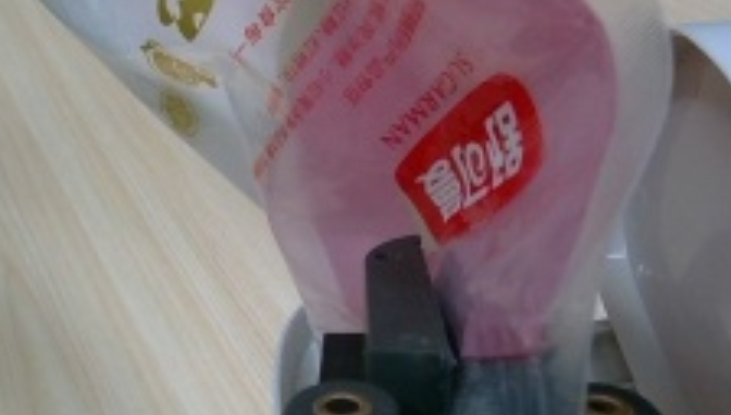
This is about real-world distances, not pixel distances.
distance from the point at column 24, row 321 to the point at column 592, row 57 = 307 mm
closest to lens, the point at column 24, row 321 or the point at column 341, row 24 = the point at column 341, row 24
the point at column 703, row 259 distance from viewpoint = 137 mm
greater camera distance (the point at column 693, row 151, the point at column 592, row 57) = the point at column 693, row 151
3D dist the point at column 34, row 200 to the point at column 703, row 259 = 331 mm
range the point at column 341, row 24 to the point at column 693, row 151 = 72 mm
